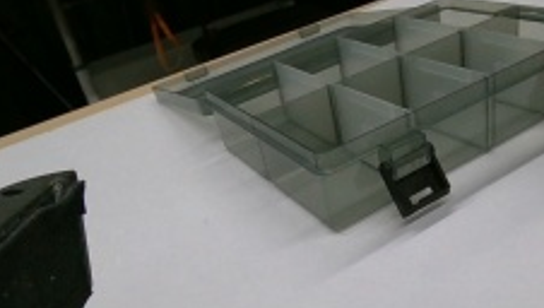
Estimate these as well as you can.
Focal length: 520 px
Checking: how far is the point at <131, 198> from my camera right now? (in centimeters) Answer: 30.5 centimeters
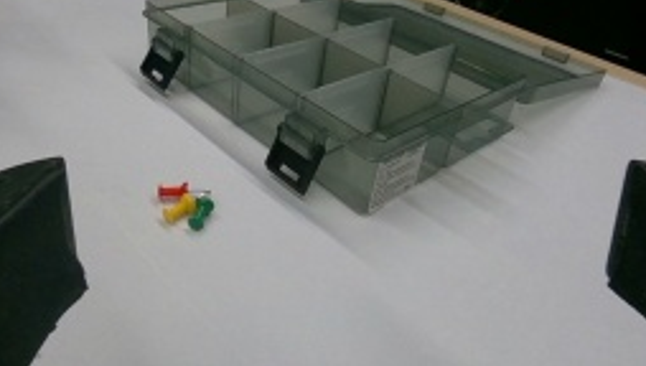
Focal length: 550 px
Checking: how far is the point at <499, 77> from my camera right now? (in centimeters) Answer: 32.2 centimeters
